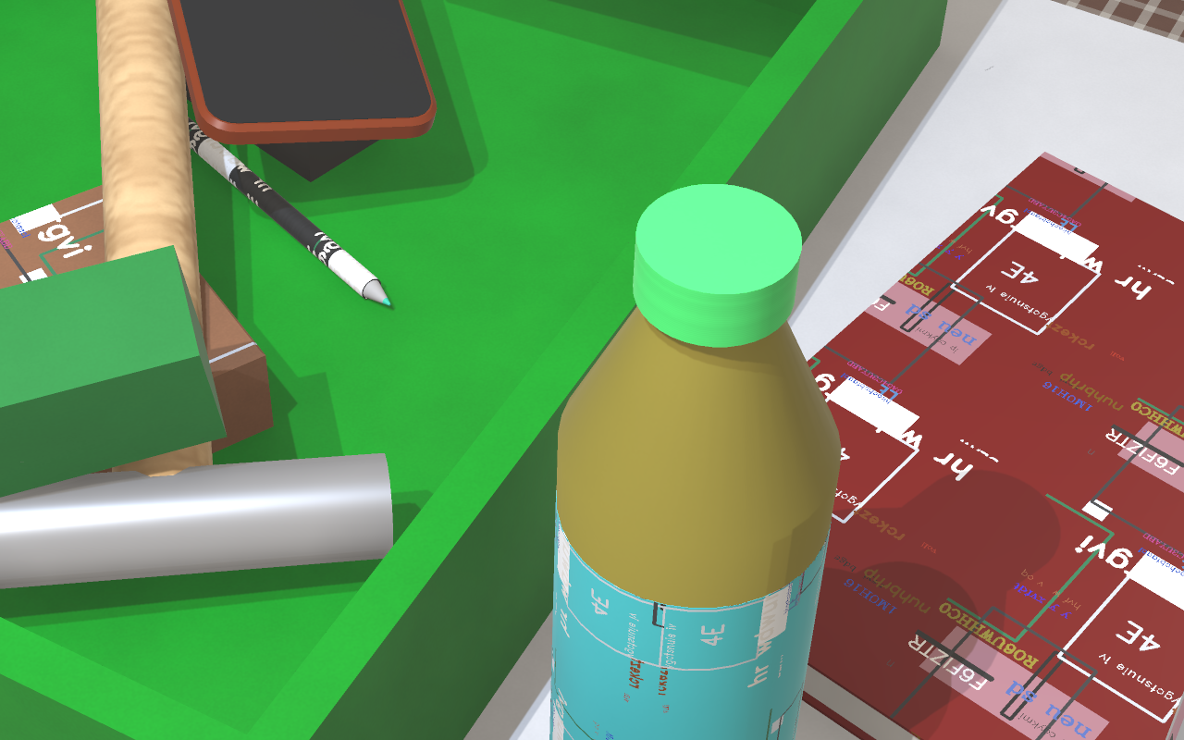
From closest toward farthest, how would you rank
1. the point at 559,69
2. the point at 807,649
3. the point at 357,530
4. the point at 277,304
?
the point at 807,649 → the point at 357,530 → the point at 277,304 → the point at 559,69

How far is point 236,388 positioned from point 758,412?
8.39 inches

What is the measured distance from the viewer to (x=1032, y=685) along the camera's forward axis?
514 mm

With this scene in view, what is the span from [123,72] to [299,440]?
0.121 m

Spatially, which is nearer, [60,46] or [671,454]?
[671,454]

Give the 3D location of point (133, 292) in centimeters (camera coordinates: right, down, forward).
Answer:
(-10.7, -1.8, 49.6)

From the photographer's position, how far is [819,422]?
1.340ft

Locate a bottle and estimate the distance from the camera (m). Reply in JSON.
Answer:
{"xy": [694, 490], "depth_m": 0.397}

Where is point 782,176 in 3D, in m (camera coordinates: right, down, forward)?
(0.054, -0.055, 0.599)

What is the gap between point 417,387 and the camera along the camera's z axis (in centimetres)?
59.7

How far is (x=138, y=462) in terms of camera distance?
1.716 ft

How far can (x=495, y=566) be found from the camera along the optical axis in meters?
0.493

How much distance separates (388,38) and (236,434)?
0.134m

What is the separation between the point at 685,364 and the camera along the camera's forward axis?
15.28 inches

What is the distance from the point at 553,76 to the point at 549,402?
230 mm

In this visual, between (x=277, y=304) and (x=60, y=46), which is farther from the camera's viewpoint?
(x=60, y=46)

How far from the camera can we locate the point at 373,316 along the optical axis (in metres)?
0.616

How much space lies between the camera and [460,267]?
2.074 feet
